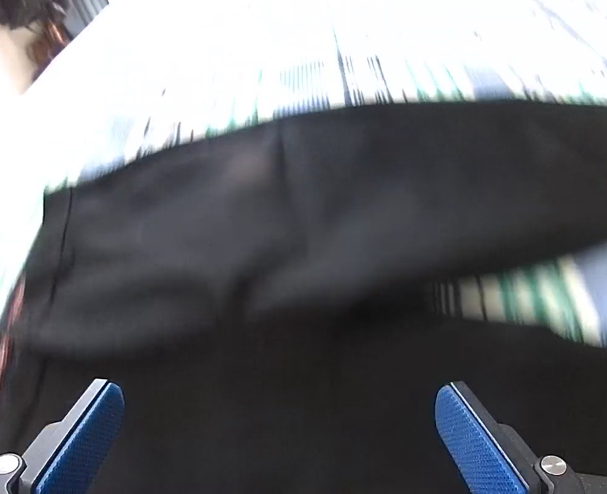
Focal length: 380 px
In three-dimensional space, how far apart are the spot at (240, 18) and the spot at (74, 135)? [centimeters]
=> about 32.9 cm
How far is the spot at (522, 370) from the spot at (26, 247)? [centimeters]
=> about 38.9 cm
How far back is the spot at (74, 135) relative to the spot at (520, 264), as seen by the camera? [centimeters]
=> about 20.6 cm
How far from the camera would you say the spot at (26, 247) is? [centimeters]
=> about 28.4 cm
